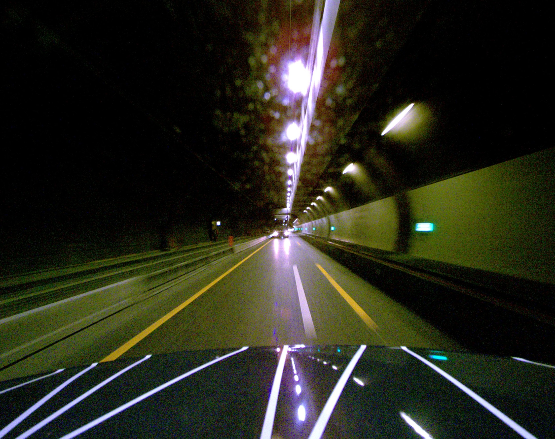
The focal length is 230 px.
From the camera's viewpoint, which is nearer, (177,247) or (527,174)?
(527,174)

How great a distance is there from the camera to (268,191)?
1565 inches

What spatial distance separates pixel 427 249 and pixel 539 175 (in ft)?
15.4

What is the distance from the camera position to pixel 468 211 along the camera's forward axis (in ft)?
23.7

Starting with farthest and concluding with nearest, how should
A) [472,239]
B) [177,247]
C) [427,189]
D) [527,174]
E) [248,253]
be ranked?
[177,247]
[248,253]
[427,189]
[472,239]
[527,174]

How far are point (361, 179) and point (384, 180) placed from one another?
2.57 metres

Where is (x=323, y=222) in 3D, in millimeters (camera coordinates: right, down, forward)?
(7480, 440, 36703)

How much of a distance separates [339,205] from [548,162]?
18294mm

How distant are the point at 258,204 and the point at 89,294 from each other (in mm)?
45342

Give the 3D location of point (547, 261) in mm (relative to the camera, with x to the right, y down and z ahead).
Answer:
(6085, 943, 4854)

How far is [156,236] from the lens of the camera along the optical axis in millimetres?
19397

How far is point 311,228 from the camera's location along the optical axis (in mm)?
55658

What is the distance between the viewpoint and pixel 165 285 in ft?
24.0

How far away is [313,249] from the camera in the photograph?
708 inches

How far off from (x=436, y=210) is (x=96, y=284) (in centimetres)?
1266

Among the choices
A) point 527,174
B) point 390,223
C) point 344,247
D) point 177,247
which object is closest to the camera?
point 527,174

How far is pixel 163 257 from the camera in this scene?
15580 mm

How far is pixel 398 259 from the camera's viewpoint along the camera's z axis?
34.3ft

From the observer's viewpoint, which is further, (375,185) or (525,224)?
(375,185)

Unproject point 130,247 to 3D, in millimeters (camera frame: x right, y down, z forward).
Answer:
(-10098, 1972, 16228)

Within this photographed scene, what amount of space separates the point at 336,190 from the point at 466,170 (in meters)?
13.6

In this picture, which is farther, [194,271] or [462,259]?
[194,271]

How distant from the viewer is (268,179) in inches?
1174
